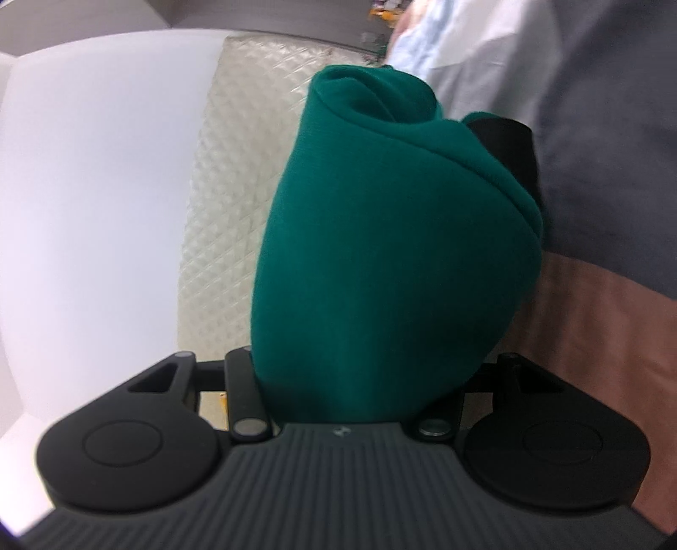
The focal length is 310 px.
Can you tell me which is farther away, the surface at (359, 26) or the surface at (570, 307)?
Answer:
The surface at (359, 26).
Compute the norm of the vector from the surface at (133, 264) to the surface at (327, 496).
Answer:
125.7 cm.
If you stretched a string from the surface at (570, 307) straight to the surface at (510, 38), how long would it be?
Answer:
13.8 cm.
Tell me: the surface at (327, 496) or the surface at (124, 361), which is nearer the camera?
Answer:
The surface at (327, 496).
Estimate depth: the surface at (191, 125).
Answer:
89.5 cm.
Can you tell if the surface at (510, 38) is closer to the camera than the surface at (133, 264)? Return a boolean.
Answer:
True
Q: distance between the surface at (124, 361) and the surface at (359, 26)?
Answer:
164.7 cm.
